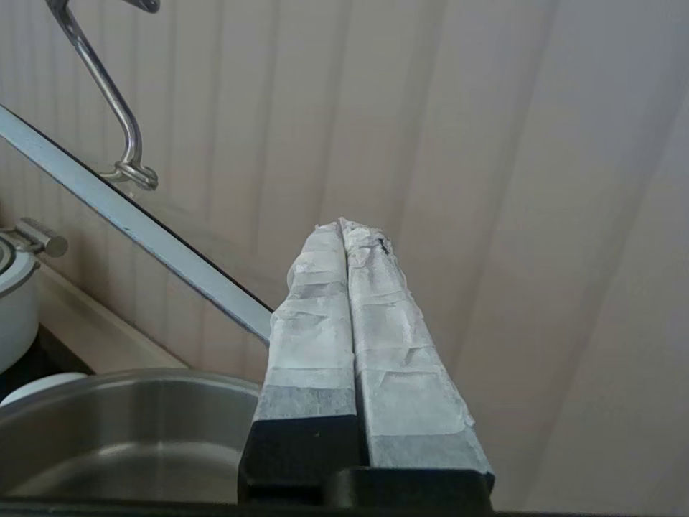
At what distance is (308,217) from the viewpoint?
1.356ft

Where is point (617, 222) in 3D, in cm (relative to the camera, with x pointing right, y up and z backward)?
(15.6, 2.1, -28.1)

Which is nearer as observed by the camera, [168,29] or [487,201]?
[487,201]

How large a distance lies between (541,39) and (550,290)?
0.501 ft

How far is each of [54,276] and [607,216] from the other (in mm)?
791

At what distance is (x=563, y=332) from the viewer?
31.0 cm

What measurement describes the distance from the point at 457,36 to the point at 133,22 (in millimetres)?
384

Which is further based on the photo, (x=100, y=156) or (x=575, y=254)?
(x=100, y=156)

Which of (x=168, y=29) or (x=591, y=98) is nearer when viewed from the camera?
(x=591, y=98)

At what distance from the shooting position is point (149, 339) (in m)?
0.619

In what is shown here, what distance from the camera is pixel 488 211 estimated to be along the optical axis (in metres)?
0.322

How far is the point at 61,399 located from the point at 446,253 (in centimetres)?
32.0

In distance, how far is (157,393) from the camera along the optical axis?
398 mm

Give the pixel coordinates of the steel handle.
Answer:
(110, 101)

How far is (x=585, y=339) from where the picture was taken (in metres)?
0.303

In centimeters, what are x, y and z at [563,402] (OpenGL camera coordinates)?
(14.3, -9.5, -31.9)

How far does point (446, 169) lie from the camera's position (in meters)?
0.334

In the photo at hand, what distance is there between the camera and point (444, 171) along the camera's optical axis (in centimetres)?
33.5
